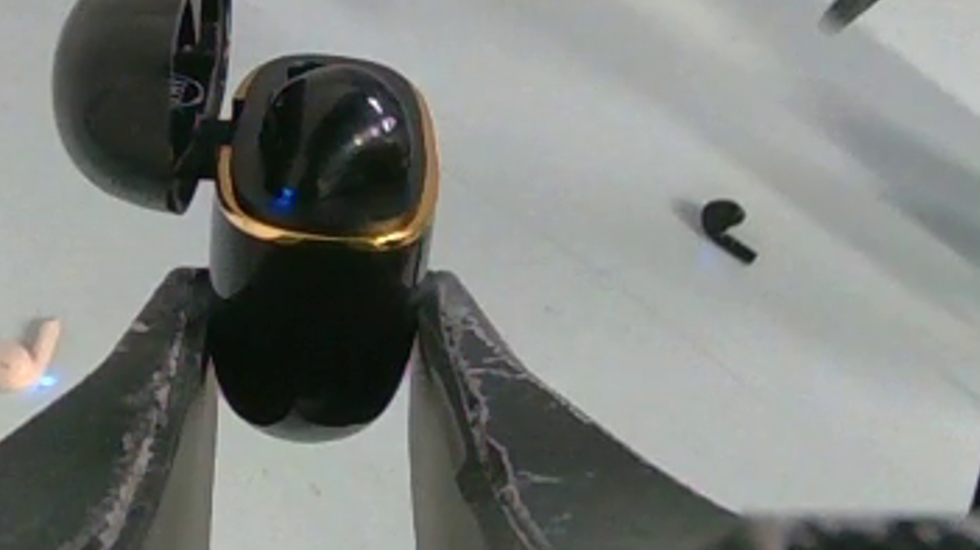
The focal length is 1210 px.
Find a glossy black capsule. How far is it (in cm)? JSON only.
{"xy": [325, 174], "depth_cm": 11.5}
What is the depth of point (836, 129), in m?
0.590
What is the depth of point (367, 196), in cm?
11.5
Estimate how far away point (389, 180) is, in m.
0.116
